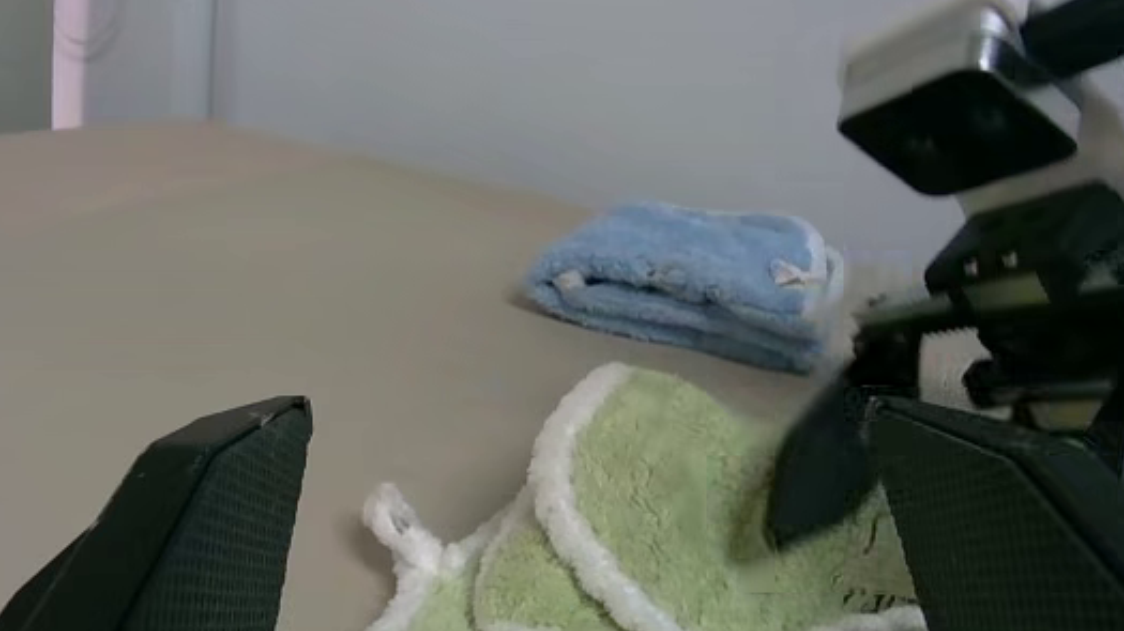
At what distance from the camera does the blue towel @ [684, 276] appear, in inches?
About 14.7 inches
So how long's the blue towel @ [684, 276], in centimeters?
About 12.6 centimeters
